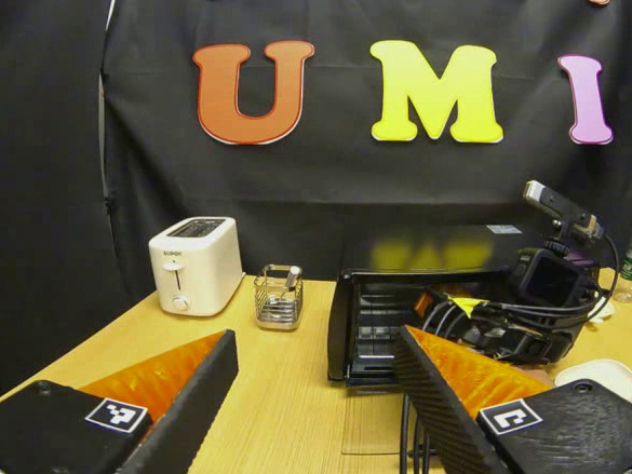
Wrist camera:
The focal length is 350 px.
(1) What's the camera's distance to the white two-slot toaster at <195, 280>?
Solution: Looks like 53.2 centimetres.
(2) Identify the one closer to the camera: pixel <312, 9> or pixel <327, 397>.
Solution: pixel <327, 397>
(3) How far is pixel <61, 253> from me, looking through this camera?
Solution: Around 65.2 centimetres.
(4) Looking at this photo, what's the depth of pixel <212, 210>?
Solution: I'd say 81.3 centimetres.
(5) Verify: pixel <545, 336> has smaller depth from the camera than pixel <175, 15>.
Solution: yes
